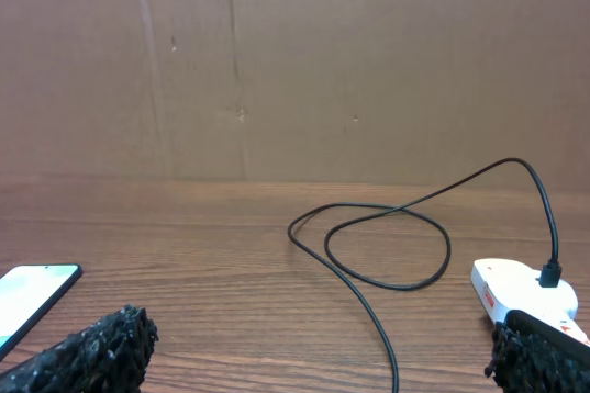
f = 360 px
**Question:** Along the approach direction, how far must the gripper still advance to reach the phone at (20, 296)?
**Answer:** 20.4 centimetres

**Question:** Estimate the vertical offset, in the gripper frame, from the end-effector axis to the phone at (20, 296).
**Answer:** 16.6 centimetres down

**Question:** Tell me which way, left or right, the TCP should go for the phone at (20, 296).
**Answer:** left

